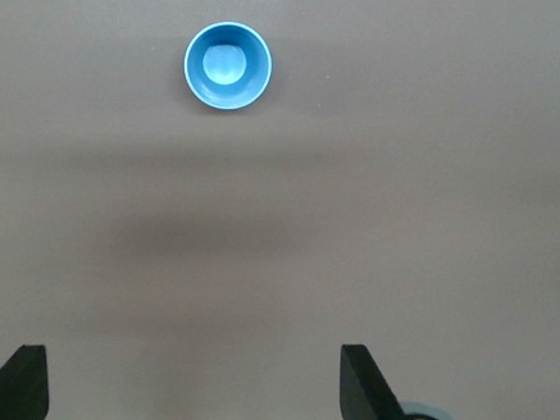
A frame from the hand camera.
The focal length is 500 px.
Estimate the gripper-frame move that brings the fingertips to the blue cup. (in m) Answer in a sentence. Getting the fingertips onto the blue cup requires moving 0.010 metres to the right, 0.141 metres up and 0.404 metres forward.
